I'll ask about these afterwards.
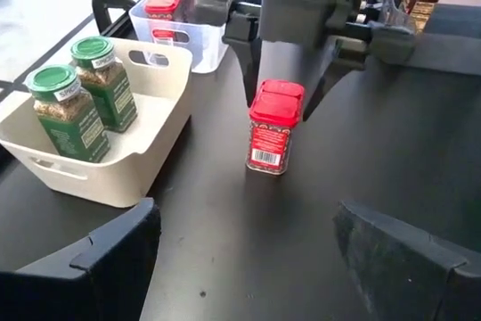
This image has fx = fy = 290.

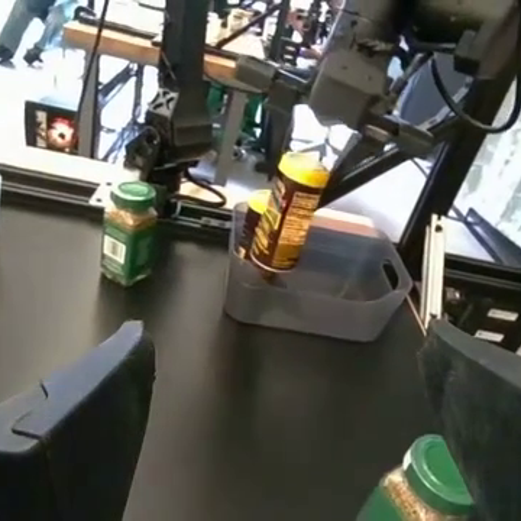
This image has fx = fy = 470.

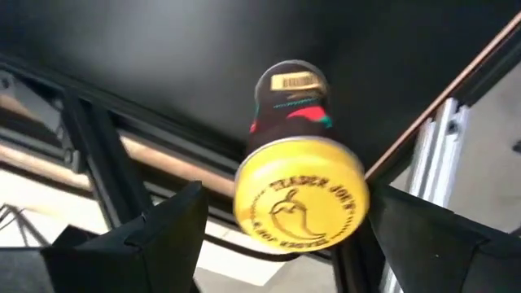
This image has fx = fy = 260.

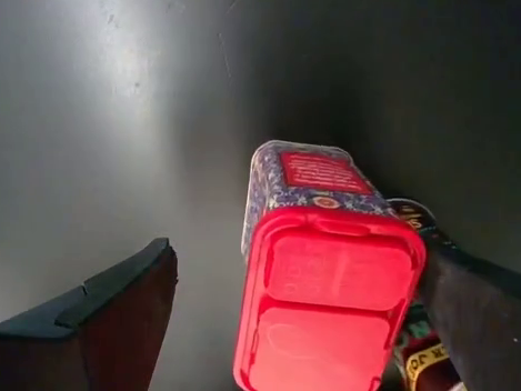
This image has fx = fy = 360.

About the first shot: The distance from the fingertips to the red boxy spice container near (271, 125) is 18.3 centimetres.
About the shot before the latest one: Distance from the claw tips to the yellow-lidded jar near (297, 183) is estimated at 2.4 centimetres.
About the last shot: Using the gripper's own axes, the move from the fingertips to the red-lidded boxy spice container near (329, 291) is 0.8 centimetres right, 0.2 centimetres down and 1.5 centimetres back.
